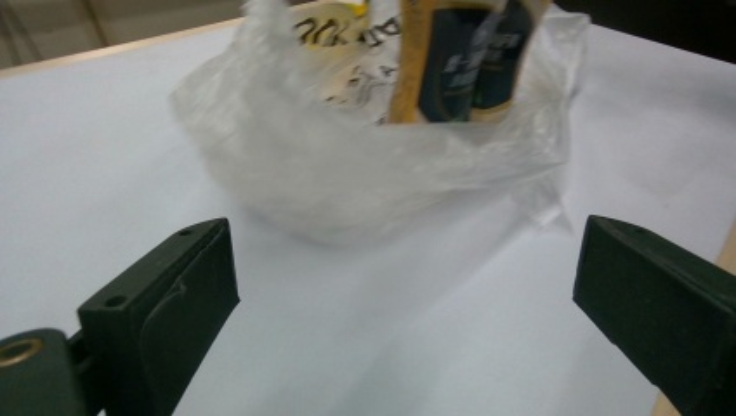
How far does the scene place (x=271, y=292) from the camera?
202 millimetres

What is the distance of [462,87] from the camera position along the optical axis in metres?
0.236

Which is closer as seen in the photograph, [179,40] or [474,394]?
[474,394]

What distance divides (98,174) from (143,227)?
2.66 inches

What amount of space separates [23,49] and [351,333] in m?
1.527

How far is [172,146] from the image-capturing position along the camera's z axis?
28.3 centimetres

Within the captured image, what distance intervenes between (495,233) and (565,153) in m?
0.113

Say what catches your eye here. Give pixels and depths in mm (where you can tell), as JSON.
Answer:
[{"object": "plastic bag", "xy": [348, 163]}, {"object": "bottles", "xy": [467, 59], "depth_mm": 221}]

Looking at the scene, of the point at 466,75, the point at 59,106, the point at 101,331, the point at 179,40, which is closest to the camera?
the point at 101,331

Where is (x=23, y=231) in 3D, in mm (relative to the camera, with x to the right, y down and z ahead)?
(-202, 14, 219)

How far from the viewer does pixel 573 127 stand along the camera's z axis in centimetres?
32.9

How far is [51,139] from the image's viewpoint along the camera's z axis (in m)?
0.278

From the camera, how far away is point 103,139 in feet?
0.927

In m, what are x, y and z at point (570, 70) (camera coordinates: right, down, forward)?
(0.213, -0.144, 0.390)

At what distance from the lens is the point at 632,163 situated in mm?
298

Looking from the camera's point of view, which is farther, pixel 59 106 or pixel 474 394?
pixel 59 106

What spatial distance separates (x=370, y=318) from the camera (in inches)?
7.68
